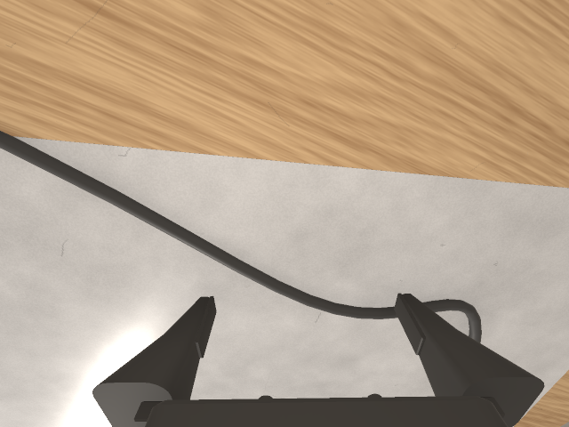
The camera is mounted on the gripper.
Between point <379, 108> and point <556, 283>, what's closest to the camera?
point <379, 108>
Find the depth of point <556, 104>.
100 millimetres
In terms of depth, which comes first from the camera: point <66, 257> or point <489, 92>?
point <489, 92>
I want to know how far point <20, 156> is from the camera.
97 millimetres
Depth to point <412, 309>, please.
124 millimetres
How far is point <20, 156> away from point <66, 257>?
52 millimetres
